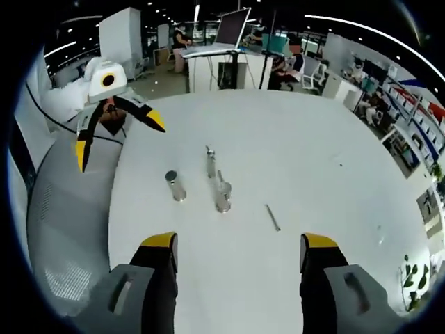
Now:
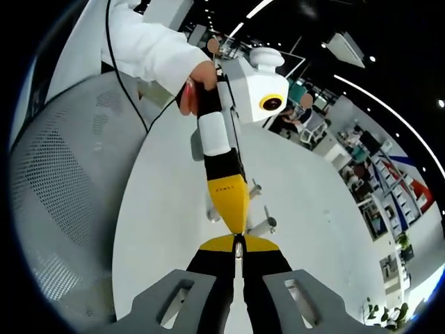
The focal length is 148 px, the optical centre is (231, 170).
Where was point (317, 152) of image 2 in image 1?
[326, 94]
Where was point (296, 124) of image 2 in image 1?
[293, 74]
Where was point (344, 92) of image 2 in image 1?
[329, 29]
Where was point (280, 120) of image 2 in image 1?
[275, 76]
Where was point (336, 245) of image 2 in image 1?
[355, 191]
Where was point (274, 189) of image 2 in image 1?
[255, 145]
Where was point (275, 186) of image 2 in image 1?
[256, 141]
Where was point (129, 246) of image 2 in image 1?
[117, 238]
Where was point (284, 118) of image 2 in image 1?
[279, 72]
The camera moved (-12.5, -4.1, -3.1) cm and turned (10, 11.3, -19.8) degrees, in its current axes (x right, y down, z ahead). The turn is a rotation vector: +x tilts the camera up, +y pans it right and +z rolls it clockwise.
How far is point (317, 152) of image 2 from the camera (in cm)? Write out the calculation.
In image 1: (326, 94)
Lens distortion: too large to triangulate
Depth ≈ 305.1 cm
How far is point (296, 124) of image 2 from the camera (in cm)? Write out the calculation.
In image 1: (293, 74)
Lens distortion: too large to triangulate
Depth ≈ 218.1 cm
